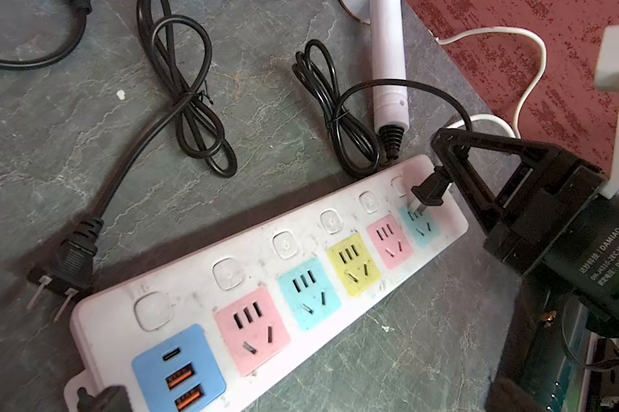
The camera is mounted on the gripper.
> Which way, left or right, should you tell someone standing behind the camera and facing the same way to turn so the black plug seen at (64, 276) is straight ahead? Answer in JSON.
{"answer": "left"}
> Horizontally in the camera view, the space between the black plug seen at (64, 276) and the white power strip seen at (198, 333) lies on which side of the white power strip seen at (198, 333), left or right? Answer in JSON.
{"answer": "left"}
